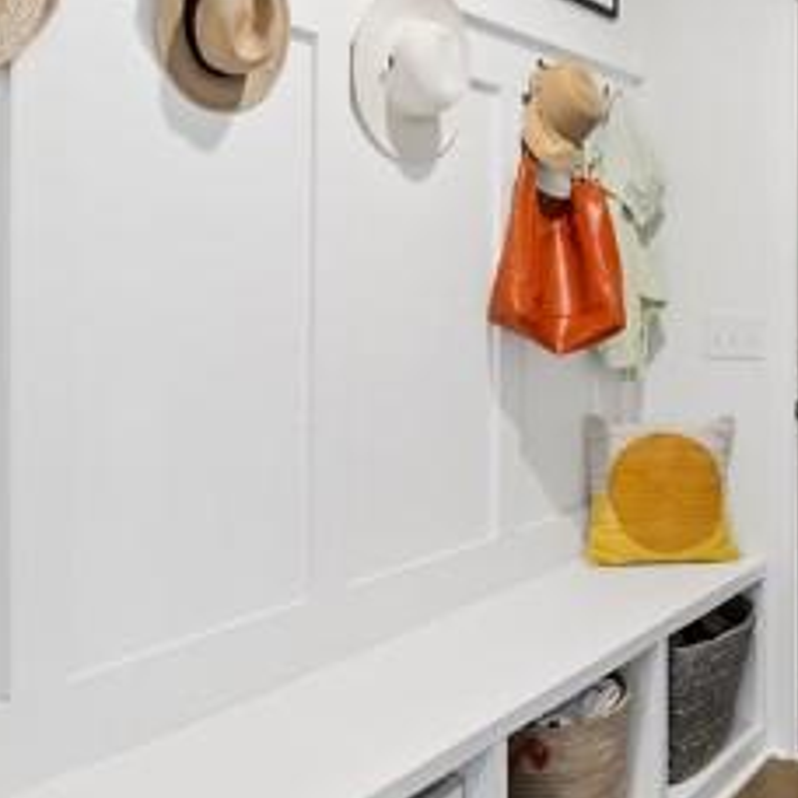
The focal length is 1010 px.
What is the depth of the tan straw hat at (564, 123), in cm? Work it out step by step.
Edges: (572, 62), (573, 173)
True span ~ 26.2 cm
Span in the image = sqrt((573 - 572)**2 + (173 - 62)**2) = 111 px
Distance from the camera = focal length * true span / span in the image = 1010 * 26.2 / 111 = 238.4 cm
